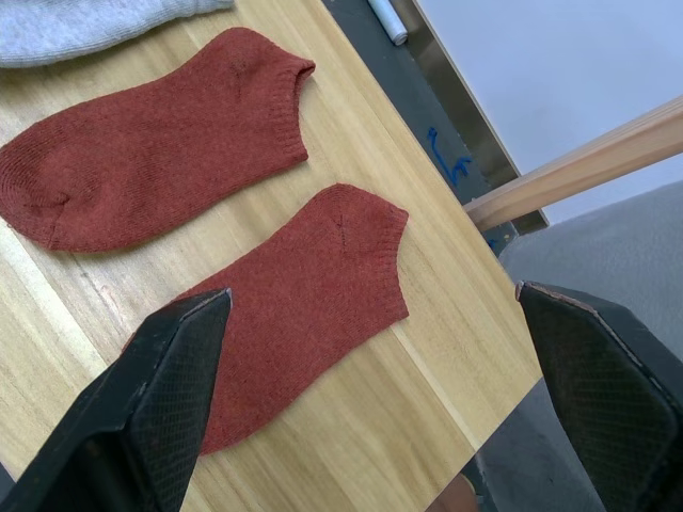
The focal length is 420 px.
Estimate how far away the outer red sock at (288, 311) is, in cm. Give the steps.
Physical size: about 7.5 cm
Opposite edges: (247, 255), (329, 366)
Size in pixels = sqrt((329 - 247)^2 + (366 - 255)^2) = 138 px
Depth = focal length * physical size / size in pixels = 420 * 7.5 / 138 = 22.8 cm
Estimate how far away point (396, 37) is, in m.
1.156
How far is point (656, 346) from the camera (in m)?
0.067
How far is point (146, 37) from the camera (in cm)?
24.4
